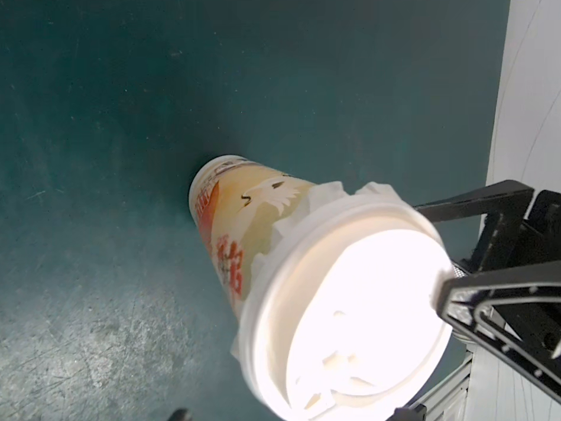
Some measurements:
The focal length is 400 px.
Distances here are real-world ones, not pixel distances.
How far are the spot at pixel (x=460, y=157) and the spot at pixel (x=65, y=93) from each other? A rough figure will do. Write numbers in words.
twenty-one inches

How far are the spot at pixel (x=327, y=188) and the spot at pixel (x=33, y=383) from each other? A rough figure will do. Write numbers in words.
eight inches

How far are the spot at pixel (x=20, y=282) and the spot at pixel (x=324, y=236) from each other? A rough figure will do. Write numbers in words.
seven inches

distance camera the spot at pixel (x=460, y=157)
A rough figure will do. Write numbers in words.
twenty-three inches

Are the camera and the spot at pixel (x=446, y=206) less than 20 inches apart?
yep

